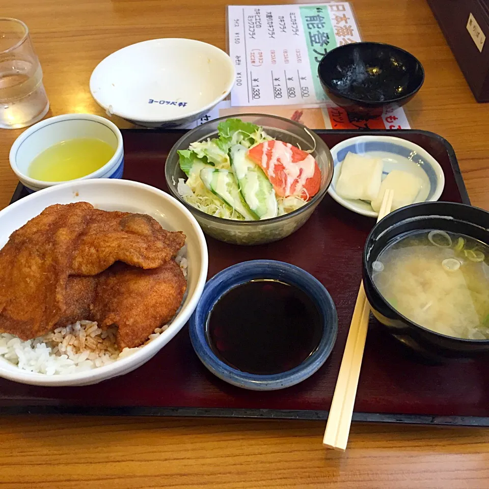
Q1. Checking: how far is the wooden chopsticks from my camera right now? Tell me briefly.
A1. Around 45.4 centimeters.

Q2. How much further from the camera does the empty white bowl seen at (162,81) appear to be than the glass salad bowl seen at (262,225)? Tell me briefly.
A2. Approximately 18.7 centimeters.

Q3. Between the spot at (435,33) and the blue ceramic dipping dish, what's closest to the camera? Tell me briefly.
A3. Should be the blue ceramic dipping dish.

Q4. what is the distance from camera to the spot at (359,20) minus the distance to the spot at (19,296)
Tell me briefly.
A4. The gap is 34.9 centimeters.

Q5. Is it more than 90 centimeters from the camera to the spot at (199,85)? True or false?
A5. false

